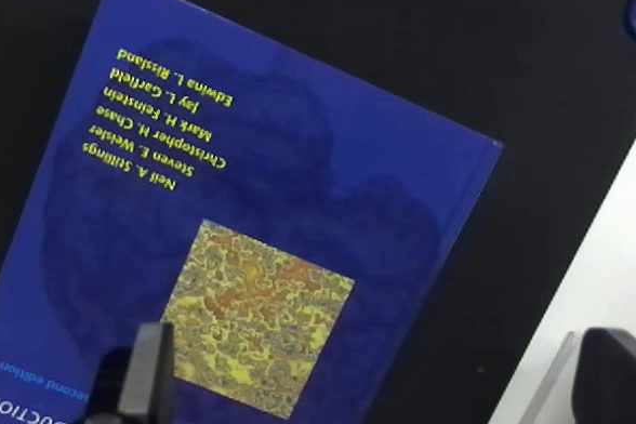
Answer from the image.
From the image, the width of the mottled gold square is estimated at 2.9 in.
